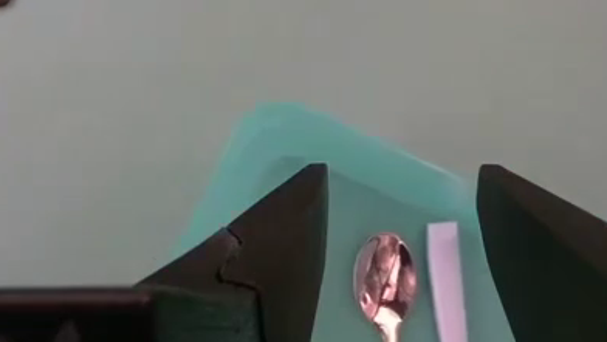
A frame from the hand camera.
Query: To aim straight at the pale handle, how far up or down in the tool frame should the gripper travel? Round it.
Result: down by 0.11 m
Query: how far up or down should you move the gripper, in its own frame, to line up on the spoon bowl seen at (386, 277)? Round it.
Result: down by 0.10 m
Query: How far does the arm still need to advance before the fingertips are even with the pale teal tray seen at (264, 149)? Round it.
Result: 0.13 m
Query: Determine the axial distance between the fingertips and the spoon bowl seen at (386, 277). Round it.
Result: 0.09 m
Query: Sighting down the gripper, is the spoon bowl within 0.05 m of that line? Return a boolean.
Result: false
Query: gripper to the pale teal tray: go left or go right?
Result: left
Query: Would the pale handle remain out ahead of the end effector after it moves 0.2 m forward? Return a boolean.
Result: false
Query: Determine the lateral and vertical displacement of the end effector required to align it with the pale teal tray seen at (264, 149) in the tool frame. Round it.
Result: left by 0.06 m, down by 0.05 m
